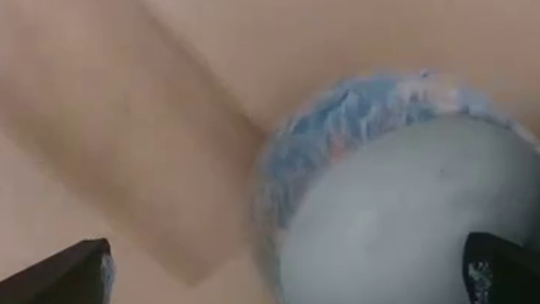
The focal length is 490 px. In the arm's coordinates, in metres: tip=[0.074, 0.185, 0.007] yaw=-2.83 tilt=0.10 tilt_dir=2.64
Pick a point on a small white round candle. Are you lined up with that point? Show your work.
Small white round candle: pixel (410, 221)
Spot straight below the gripper: (294, 251)
Error right in the picture ≈ 0.022 m
Error up in the picture ≈ 0.012 m
Picture right, in the arm's axes = (cos(yaw), sin(yaw)) = (cos(-2.83), sin(-2.83)) = (-0.952, -0.307)
Picture up, in the arm's axes = (-sin(yaw), cos(yaw)) = (0.307, -0.952)
Move = error right × picture right + error up × picture up = 0.022 × (-0.952, -0.307) + 0.012 × (0.307, -0.952) = (-0.017, -0.018) m
New position = tip + move = (0.074, 0.185) + (-0.017, -0.018) = (0.057, 0.167) m
Length of the move = √((-0.017)² + (-0.018)²) = 0.025 m
Lined up (within 0.02 m)? 0.025 ≥ 0.02, so no
